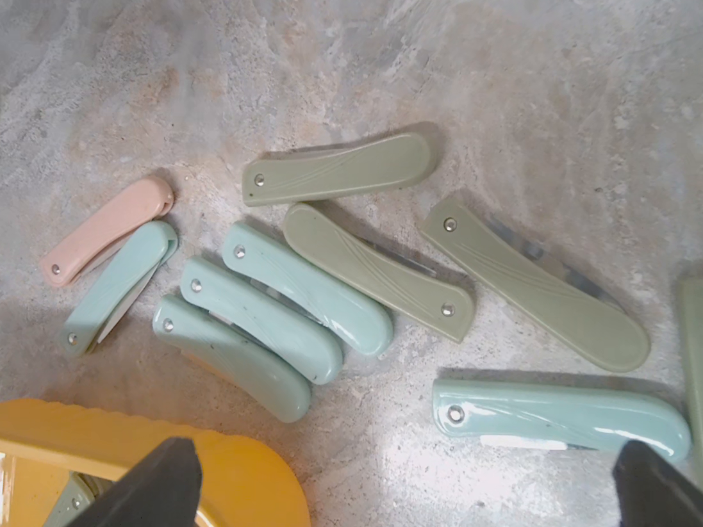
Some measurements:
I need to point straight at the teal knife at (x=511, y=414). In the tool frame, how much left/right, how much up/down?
4 cm to the right / 6 cm down.
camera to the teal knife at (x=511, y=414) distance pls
Around 18 cm.
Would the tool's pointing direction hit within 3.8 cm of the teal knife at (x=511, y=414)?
No.
